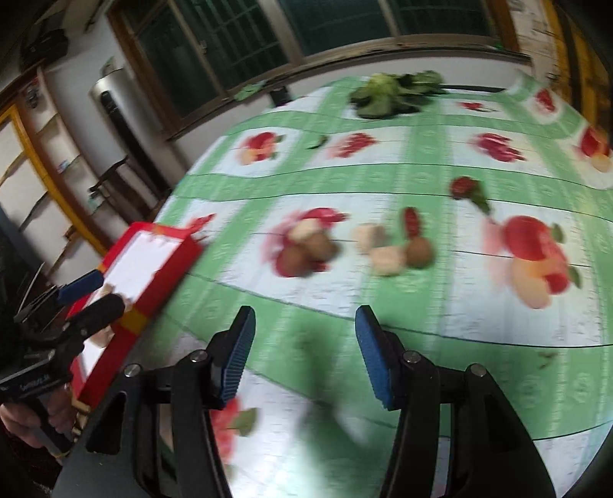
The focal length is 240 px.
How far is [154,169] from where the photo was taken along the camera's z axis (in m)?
1.52

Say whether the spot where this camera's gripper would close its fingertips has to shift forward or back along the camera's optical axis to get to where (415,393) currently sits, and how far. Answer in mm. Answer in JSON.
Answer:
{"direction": "back", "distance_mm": 72}

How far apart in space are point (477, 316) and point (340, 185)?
19.6cm

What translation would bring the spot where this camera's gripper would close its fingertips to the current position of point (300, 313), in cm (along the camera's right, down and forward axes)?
(-0.3, 0.7, 3.7)

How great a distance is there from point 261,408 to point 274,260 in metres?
0.13

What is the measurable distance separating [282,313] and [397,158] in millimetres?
223

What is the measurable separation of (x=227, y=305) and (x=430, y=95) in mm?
582

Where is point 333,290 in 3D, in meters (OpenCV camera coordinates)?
(0.022, 0.028, 0.169)

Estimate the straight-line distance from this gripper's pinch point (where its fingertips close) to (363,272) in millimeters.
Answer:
64

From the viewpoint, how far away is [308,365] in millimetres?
137

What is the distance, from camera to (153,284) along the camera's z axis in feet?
0.71

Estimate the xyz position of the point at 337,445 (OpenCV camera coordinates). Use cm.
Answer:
(1.8, 10.5, 9.6)

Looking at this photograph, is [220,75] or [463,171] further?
[220,75]

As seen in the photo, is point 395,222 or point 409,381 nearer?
point 409,381

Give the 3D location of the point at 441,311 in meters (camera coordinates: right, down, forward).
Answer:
(0.086, 0.037, 0.127)

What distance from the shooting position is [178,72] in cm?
132.8

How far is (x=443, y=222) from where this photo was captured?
6.72 inches

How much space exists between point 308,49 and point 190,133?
1161 millimetres

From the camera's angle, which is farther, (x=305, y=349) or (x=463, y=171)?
(x=463, y=171)

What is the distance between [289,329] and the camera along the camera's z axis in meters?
0.16

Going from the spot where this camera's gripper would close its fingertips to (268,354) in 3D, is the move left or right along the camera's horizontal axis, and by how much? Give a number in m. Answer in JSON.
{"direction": "left", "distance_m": 0.026}

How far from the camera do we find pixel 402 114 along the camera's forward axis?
357mm

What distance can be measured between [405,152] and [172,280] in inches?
12.60

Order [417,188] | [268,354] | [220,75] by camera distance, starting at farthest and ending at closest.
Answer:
[220,75]
[417,188]
[268,354]

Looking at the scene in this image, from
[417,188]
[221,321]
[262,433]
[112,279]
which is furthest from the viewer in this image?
[112,279]

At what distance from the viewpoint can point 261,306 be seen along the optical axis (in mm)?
184

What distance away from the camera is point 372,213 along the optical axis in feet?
0.68
